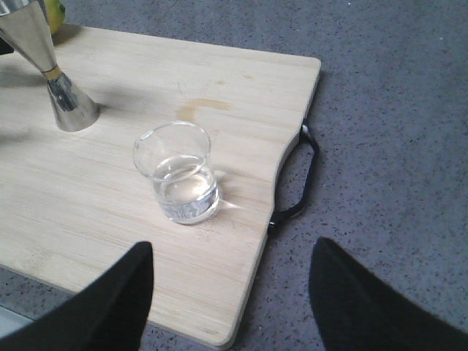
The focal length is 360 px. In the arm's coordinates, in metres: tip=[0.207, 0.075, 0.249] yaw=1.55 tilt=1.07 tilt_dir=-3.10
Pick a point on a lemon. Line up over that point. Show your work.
Lemon: at (57, 12)
Where the gripper would land: below the image
Error right in the image ≈ -0.199 m
Error up in the image ≈ 0.343 m
Image right, in the arm's axes = (cos(yaw), sin(yaw)) = (cos(1.55), sin(1.55)) = (0.021, 1.000)
Image up, in the arm's axes = (-sin(yaw), cos(yaw)) = (-1.000, 0.021)
Move = error right × image right + error up × image up = -0.199 × (0.021, 1.000) + 0.343 × (-1.000, 0.021) = (-0.347, -0.192) m
New position = tip + move = (0.207, 0.075) + (-0.347, -0.192) = (-0.140, -0.117) m
Length of the move = √((-0.347)² + (-0.192)²) = 0.397 m
Lined up before the move (within 0.02 m)? 0.397 ≥ 0.02, so no
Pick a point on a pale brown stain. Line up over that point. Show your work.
Pale brown stain: at (186, 113)
Where the gripper would land: below the image
Error right in the image ≈ -0.055 m
Error up in the image ≈ 0.201 m
Image right, in the arm's axes = (cos(yaw), sin(yaw)) = (cos(1.55), sin(1.55)) = (0.021, 1.000)
Image up, in the arm's axes = (-sin(yaw), cos(yaw)) = (-1.000, 0.021)
Move = error right × image right + error up × image up = -0.055 × (0.021, 1.000) + 0.201 × (-1.000, 0.021) = (-0.202, -0.051) m
New position = tip + move = (0.207, 0.075) + (-0.202, -0.051) = (0.005, 0.024) m
Length of the move = √((-0.202)² + (-0.051)²) = 0.208 m
Lined up before the move (within 0.02 m)? 0.208 ≥ 0.02, so no
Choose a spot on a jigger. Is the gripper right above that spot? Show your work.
Jigger: at (25, 29)
Where the gripper would land: below the image
Error right in the image ≈ -0.150 m
Error up in the image ≈ 0.197 m
Image right, in the arm's axes = (cos(yaw), sin(yaw)) = (cos(1.55), sin(1.55)) = (0.021, 1.000)
Image up, in the arm's axes = (-sin(yaw), cos(yaw)) = (-1.000, 0.021)
Move = error right × image right + error up × image up = -0.150 × (0.021, 1.000) + 0.197 × (-1.000, 0.021) = (-0.200, -0.146) m
New position = tip + move = (0.207, 0.075) + (-0.200, -0.146) = (0.007, -0.071) m
Length of the move = √((-0.200)² + (-0.146)²) = 0.248 m
Lined up (within 0.02 m)? 0.248 ≥ 0.02, so no
